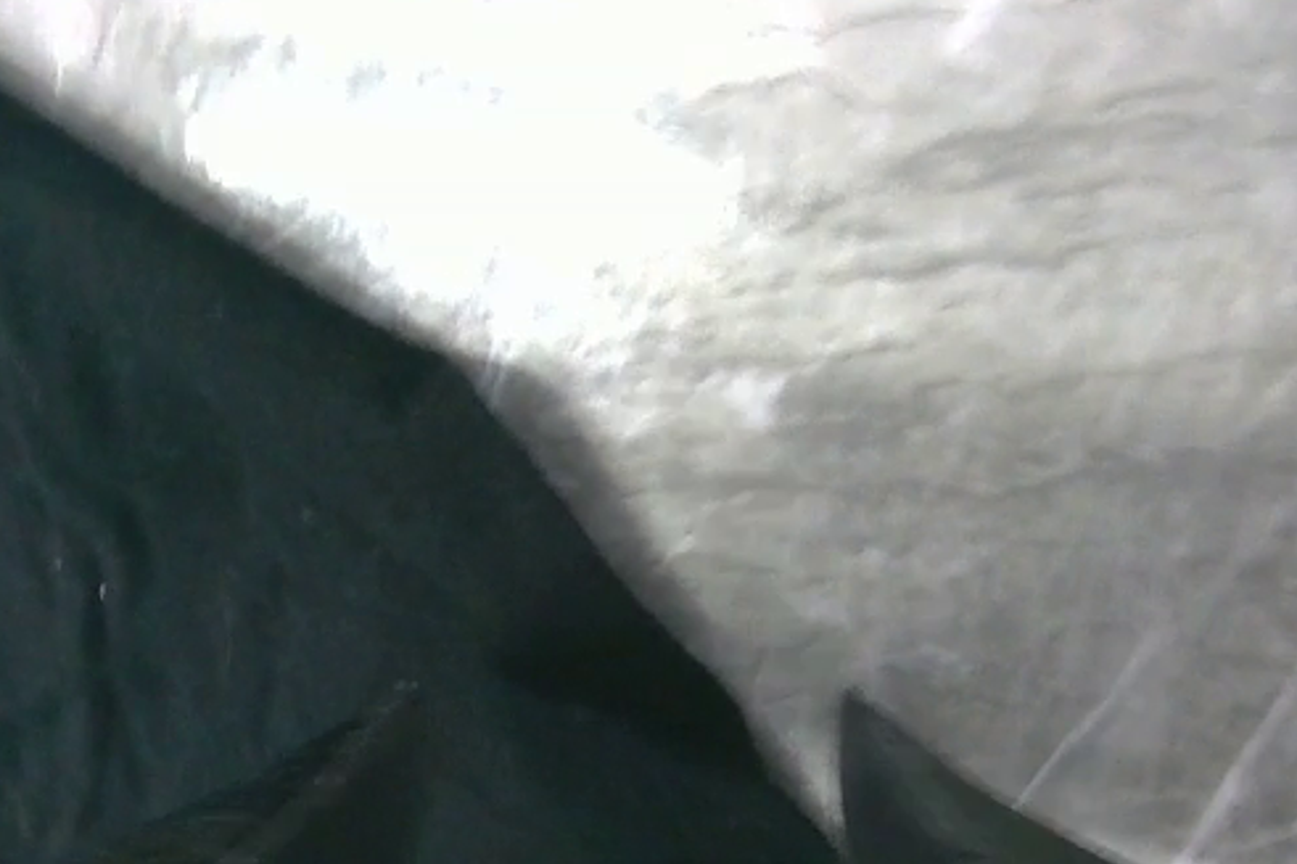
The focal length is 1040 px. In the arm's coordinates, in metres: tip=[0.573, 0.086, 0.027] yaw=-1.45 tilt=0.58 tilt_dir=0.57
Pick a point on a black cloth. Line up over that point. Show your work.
Black cloth: pixel (141, 513)
Going straight down, the gripper lands at: (640, 697)
Gap right in the picture ~ -0.085 m
Gap up in the picture ~ 0.022 m
Picture right, in the arm's axes = (cos(yaw), sin(yaw)) = (cos(-1.45), sin(-1.45)) = (0.121, -0.993)
Picture up, in the arm's axes = (-sin(yaw), cos(yaw)) = (0.993, 0.121)
Move = gap right * picture right + gap up * picture up = -0.085 * (0.121, -0.993) + 0.022 * (0.993, 0.121) = (0.012, 0.087) m
Target = tip + move = (0.573, 0.086) + (0.012, 0.087) = (0.585, 0.173) m
Distance to move = sqrt(0.012**2 + 0.087**2) = 0.088 m
Lined up before the move (within 0.02 m)? 0.088 >= 0.02, so no
